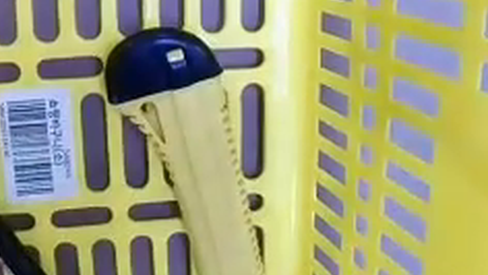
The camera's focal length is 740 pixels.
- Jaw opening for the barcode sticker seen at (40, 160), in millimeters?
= 24
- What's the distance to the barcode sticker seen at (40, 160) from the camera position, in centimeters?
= 24.9
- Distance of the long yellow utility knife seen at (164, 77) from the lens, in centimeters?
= 23.2
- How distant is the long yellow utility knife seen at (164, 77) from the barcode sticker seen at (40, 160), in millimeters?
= 54
